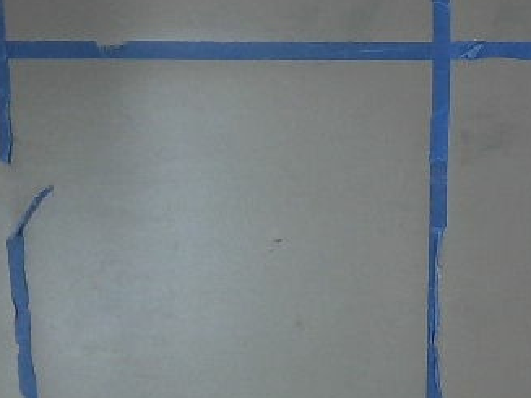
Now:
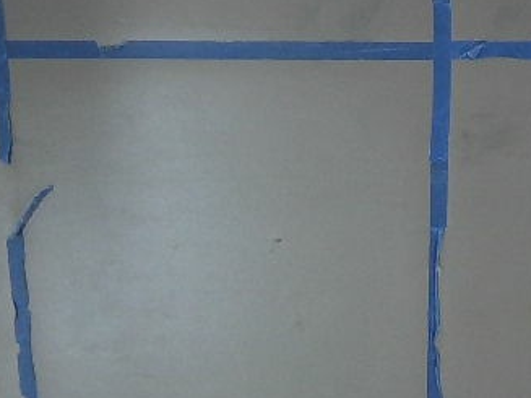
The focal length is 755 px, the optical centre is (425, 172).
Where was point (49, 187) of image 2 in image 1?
[49, 188]
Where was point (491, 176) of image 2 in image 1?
[490, 176]
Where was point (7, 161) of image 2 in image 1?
[7, 162]
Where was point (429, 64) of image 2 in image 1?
[428, 64]
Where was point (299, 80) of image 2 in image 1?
[299, 80]
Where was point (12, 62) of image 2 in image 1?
[12, 63]
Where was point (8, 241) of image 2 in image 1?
[8, 241]
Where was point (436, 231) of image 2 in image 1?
[435, 231]
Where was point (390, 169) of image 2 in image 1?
[390, 170]
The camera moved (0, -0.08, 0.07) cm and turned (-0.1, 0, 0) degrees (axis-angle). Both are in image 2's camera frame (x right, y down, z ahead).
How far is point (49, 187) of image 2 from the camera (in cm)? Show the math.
Same point in image 1: (49, 188)
Lens distortion: small
Without the rotation = (49, 188) rotated by (0.1, 0, 0) degrees = (49, 187)
Shift in x = 49 − 49 = 0 px, too small to triangulate
Estimated depth ≈ 43.1 cm
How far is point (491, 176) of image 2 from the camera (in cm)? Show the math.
Same point in image 1: (490, 176)
Lens distortion: small
Without the rotation = (490, 176) rotated by (0.1, 0, 0) degrees = (490, 175)
Shift in x = 490 − 491 = -1 px, too small to triangulate
Estimated depth ≈ 43.4 cm
